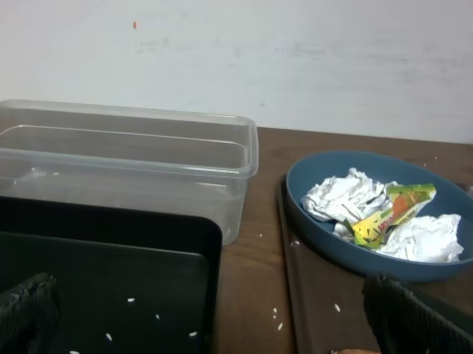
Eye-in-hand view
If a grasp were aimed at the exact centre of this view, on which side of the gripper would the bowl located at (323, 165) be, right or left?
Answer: right
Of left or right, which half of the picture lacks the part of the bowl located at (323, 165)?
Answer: left
